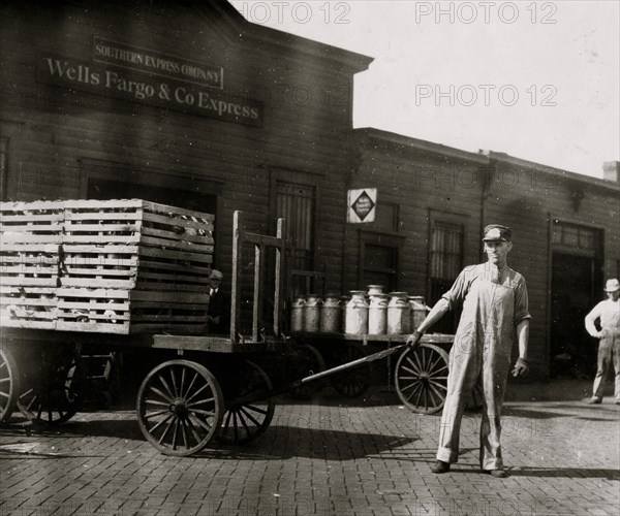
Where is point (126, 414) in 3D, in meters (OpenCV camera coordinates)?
(-2.24, 1.92, 10.17)

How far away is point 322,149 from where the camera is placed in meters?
15.9

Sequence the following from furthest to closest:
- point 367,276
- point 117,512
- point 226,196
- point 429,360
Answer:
point 367,276, point 226,196, point 429,360, point 117,512

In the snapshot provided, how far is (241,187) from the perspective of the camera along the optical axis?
14.5m

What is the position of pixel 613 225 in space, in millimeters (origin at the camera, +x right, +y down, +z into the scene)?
(8578, -921, 23516)

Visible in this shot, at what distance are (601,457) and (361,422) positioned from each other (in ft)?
9.99

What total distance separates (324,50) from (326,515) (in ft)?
38.2

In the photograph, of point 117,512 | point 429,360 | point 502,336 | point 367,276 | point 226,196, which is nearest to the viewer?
point 117,512

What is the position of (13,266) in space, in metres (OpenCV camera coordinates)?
(-2.99, 0.09, 8.40)

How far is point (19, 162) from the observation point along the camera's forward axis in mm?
11789

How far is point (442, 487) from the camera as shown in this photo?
21.3 ft

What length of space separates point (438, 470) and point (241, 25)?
9598 mm

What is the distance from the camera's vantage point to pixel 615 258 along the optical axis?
2355 cm

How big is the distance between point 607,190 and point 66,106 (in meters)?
15.9

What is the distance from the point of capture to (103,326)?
7727mm

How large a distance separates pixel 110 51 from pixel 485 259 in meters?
10.6

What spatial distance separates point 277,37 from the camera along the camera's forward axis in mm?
14945

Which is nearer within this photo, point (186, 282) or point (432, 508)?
point (432, 508)

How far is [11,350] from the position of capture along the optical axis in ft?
28.1

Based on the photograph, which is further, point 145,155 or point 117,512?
point 145,155

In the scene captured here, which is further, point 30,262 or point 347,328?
point 347,328

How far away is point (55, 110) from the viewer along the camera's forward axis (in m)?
12.2

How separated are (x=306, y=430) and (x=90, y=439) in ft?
7.93
